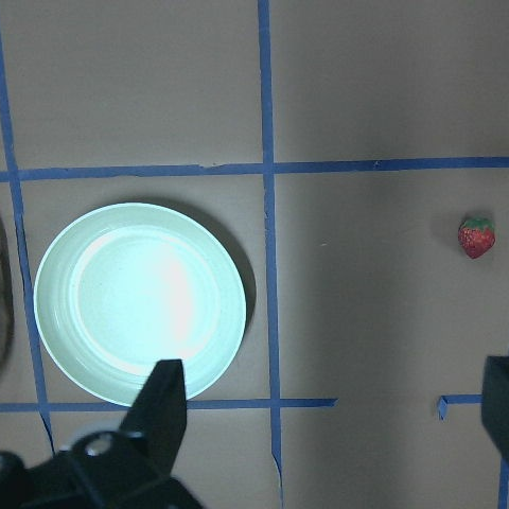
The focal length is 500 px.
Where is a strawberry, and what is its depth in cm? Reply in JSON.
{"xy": [477, 232], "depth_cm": 43.9}
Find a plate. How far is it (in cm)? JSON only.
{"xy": [138, 286], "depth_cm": 47.5}
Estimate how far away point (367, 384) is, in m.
0.499
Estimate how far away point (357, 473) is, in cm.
52.0
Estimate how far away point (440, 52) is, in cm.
43.6
